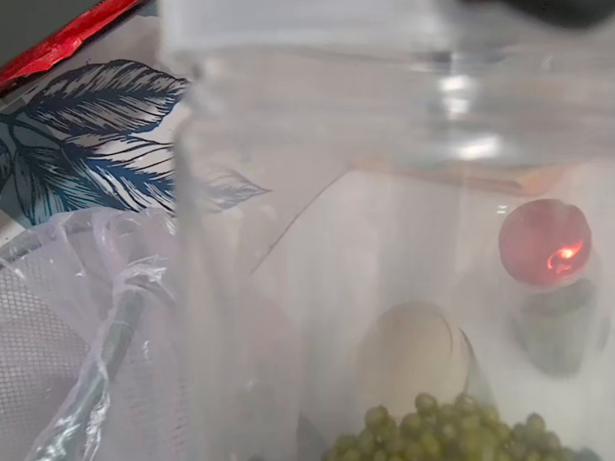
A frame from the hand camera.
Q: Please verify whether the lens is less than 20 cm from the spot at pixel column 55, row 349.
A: no
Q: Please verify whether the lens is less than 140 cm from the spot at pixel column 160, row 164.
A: yes
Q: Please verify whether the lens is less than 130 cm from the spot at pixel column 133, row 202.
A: yes
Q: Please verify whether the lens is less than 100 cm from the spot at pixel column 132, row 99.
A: yes
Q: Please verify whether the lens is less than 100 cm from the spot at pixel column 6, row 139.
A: yes
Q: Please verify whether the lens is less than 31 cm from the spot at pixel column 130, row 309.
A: yes
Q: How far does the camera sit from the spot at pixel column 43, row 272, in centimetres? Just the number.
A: 33.6
